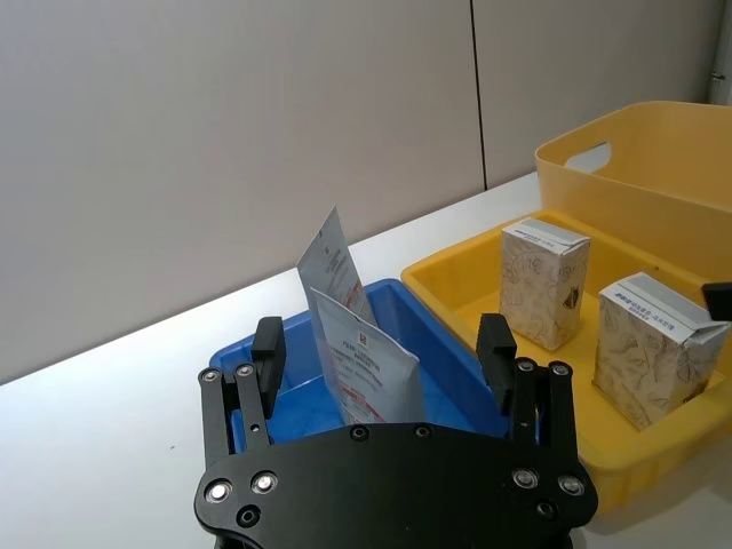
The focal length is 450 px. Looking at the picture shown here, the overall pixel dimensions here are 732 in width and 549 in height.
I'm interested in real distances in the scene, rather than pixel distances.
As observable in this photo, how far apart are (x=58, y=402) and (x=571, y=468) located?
51.1cm

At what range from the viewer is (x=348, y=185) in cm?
58.2

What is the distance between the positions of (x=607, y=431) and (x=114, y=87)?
51.6 centimetres

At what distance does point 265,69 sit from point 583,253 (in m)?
0.37

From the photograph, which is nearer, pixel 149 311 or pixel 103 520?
pixel 103 520

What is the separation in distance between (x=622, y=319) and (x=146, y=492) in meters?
0.38

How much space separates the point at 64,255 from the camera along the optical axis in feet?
1.55

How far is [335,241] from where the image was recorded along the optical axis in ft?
0.88

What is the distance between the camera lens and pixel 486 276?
453 millimetres

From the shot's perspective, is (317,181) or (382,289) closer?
(382,289)

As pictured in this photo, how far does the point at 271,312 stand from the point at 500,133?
1.339 feet

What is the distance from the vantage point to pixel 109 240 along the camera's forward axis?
1.596 feet

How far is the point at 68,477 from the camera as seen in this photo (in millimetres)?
381

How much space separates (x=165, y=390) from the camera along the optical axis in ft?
1.48

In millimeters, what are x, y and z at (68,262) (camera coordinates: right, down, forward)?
(-318, -15, 477)

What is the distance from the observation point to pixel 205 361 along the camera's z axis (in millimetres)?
474

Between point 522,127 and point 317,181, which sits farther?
point 522,127

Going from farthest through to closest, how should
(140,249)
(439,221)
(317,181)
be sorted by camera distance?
(439,221)
(317,181)
(140,249)

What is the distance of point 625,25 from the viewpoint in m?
0.64

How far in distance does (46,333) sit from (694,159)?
755 millimetres

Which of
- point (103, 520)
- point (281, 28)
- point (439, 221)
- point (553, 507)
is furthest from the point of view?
point (439, 221)

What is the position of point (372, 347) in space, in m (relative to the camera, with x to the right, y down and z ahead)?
(0.003, 0.032, 0.206)

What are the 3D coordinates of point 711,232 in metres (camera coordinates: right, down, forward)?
(0.250, -0.031, 0.321)
